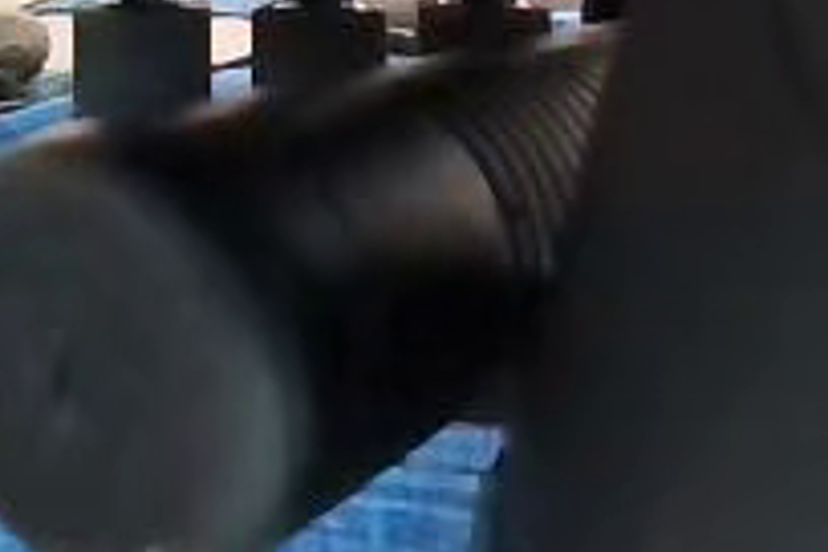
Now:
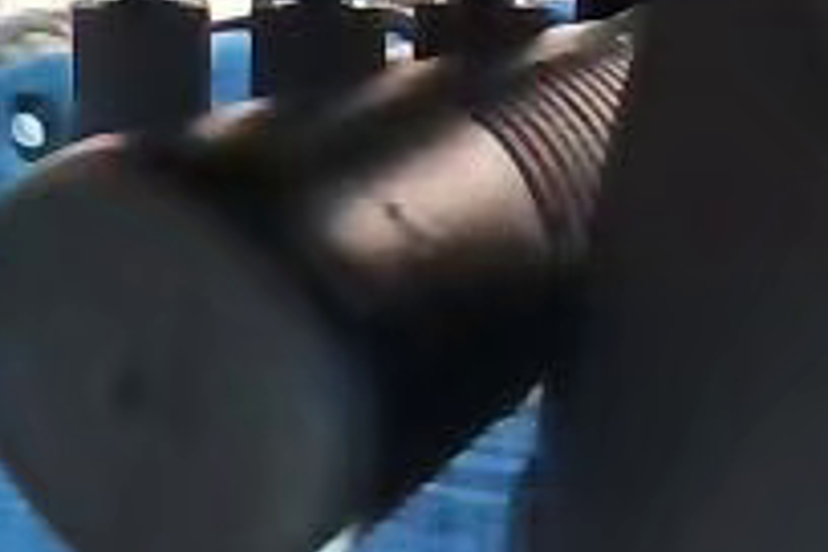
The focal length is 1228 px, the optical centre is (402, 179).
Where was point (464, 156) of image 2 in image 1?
moved
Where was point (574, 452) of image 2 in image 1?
on the gripper
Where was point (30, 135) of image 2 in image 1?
hidden
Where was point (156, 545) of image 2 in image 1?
on the gripper
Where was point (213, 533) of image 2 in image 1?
on the gripper
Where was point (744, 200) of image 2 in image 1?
on the gripper
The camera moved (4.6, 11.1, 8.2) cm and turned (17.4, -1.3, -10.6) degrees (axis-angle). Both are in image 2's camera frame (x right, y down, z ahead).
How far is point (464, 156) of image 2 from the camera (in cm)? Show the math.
Same point in image 1: it moved, so can't triangulate
Depth by eye ≈ 8.7 cm
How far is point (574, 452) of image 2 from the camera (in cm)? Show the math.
Same point in image 1: it moves with the camera, so can't triangulate
Depth by eye ≈ 7.4 cm
